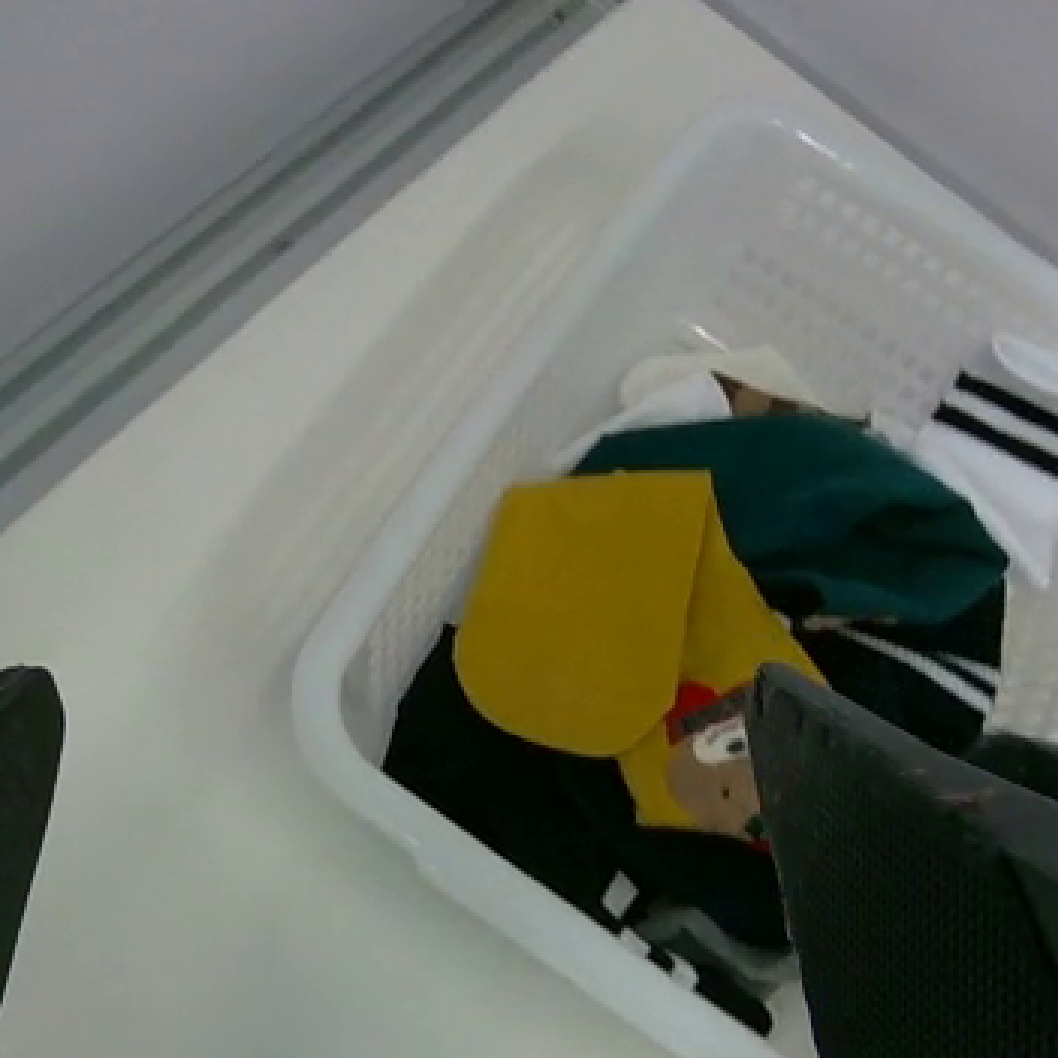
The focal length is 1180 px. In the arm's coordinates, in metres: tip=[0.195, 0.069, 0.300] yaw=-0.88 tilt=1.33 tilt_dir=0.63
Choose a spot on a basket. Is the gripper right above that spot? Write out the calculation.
Basket: at (794, 239)
Where the gripper would land: (202, 959)
Offset right in the picture ≈ 0.228 m
Offset up in the picture ≈ 0.293 m
Picture right, in the arm's axes = (cos(yaw), sin(yaw)) = (cos(-0.88), sin(-0.88)) = (0.637, -0.771)
Picture up, in the arm's axes = (-sin(yaw), cos(yaw)) = (0.771, 0.637)
Move = offset right × picture right + offset up × picture up = 0.228 × (0.637, -0.771) + 0.293 × (0.771, 0.637) = (0.371, 0.011) m
Target = tip + move = (0.195, 0.069) + (0.371, 0.011) = (0.566, 0.080) m
Distance to move = √(0.371² + 0.011²) = 0.371 m
Lined up (within 0.02 m)? 0.371 ≥ 0.02, so no
